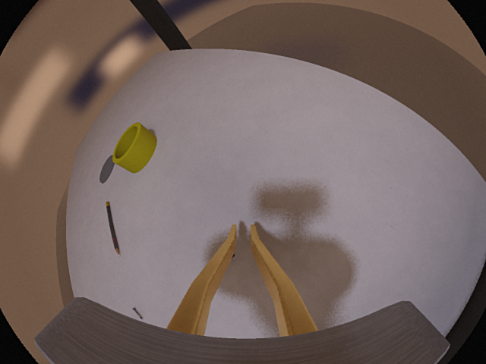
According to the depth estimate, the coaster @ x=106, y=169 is 367 mm from the camera.
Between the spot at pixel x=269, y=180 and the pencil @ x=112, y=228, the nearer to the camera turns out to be the spot at pixel x=269, y=180.
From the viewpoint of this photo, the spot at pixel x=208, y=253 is 182 mm away.
